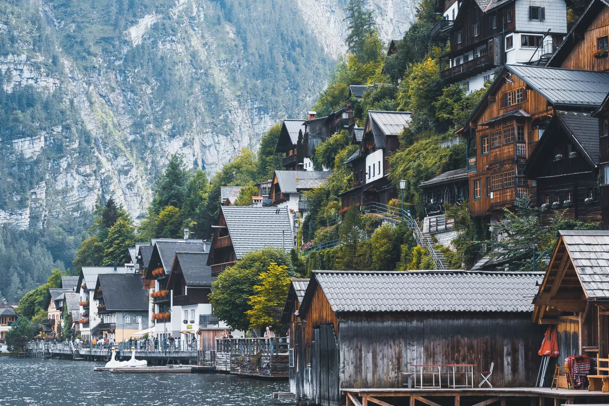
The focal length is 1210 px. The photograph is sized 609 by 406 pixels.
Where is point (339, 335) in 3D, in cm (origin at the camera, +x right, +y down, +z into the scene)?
(159, 593, 5409)

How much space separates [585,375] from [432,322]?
803 cm

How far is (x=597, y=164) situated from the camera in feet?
243

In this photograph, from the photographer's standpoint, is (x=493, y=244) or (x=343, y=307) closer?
(x=343, y=307)

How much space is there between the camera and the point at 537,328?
55.0 meters

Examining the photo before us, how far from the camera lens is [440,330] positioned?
54346 millimetres

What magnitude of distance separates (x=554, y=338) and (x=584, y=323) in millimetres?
3255

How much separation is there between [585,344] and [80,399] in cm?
3903

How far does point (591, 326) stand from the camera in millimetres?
50658

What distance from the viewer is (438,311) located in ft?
177

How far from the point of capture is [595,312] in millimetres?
50601

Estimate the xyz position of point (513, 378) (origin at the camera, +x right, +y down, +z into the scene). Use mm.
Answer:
(9489, 7972, 54440)

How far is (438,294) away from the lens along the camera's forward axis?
54.7m

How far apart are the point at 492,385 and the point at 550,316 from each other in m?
4.07

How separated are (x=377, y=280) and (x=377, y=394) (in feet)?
16.9

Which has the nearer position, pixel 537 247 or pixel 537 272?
pixel 537 272

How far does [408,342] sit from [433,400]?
3.12m

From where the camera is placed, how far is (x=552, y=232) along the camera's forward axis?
242 ft

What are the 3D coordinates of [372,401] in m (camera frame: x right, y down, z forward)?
(3.06, 8.88, 53.82)

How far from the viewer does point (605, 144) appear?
7340 cm
